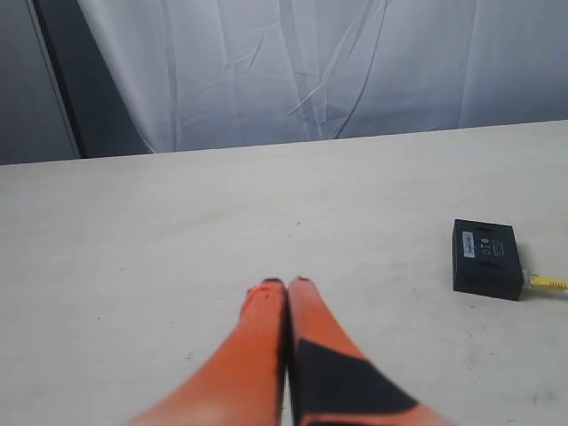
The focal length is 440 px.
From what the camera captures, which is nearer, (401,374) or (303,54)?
(401,374)

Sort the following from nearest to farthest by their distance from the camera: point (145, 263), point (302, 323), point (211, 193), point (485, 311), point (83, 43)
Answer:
1. point (302, 323)
2. point (485, 311)
3. point (145, 263)
4. point (211, 193)
5. point (83, 43)

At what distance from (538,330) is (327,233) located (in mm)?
211

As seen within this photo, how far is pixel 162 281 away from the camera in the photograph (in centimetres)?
42.6

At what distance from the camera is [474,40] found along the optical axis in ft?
2.466

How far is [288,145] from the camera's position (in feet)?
2.285

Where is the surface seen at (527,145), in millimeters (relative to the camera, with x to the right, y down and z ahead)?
(365, -72, 658)

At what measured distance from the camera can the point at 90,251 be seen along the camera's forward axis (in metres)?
0.475

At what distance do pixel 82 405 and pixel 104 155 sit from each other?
92.7cm

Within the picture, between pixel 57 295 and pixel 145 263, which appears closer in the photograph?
pixel 57 295

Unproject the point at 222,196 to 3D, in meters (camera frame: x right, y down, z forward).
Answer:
(-0.078, 0.004, 0.564)

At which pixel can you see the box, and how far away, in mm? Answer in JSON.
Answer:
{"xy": [485, 257], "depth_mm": 397}

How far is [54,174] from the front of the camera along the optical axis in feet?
2.114

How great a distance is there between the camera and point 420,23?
2.413 ft

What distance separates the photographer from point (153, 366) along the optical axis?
0.343 metres

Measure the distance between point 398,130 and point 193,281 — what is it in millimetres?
539

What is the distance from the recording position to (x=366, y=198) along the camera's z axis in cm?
54.5

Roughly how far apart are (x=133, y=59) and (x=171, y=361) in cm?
54.3
